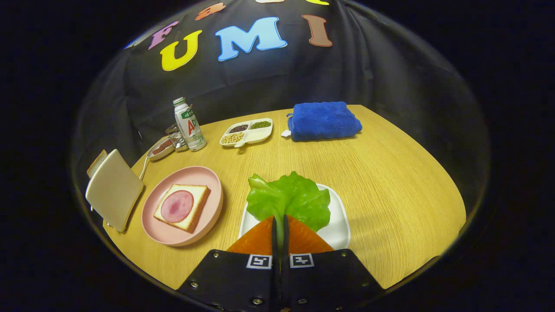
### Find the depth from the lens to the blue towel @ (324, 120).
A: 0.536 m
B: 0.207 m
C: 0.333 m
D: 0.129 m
C

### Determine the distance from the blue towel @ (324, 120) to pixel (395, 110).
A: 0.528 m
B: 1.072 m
A

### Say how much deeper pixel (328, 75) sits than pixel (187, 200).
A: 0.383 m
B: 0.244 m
A

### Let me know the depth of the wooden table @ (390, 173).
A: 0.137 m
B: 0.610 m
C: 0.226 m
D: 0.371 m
C

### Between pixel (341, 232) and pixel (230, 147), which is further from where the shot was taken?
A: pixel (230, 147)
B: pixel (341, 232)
A

